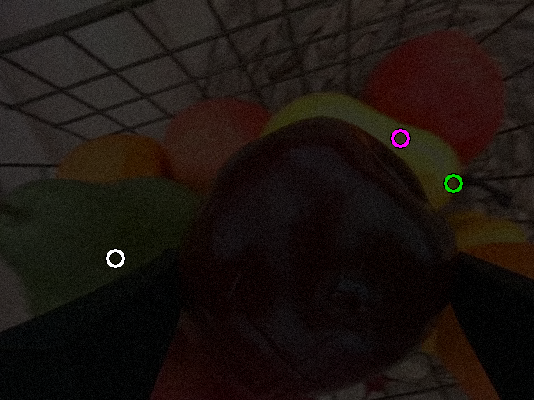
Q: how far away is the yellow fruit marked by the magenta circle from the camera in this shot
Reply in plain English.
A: The yellow fruit marked by the magenta circle sits 5.5 in from the camera.
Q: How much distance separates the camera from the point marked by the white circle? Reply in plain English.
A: From where the picture was taken, the point marked by the white circle is about 5.1 in away.
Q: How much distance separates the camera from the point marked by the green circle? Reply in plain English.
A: The point marked by the green circle sits 5.4 in from the camera.
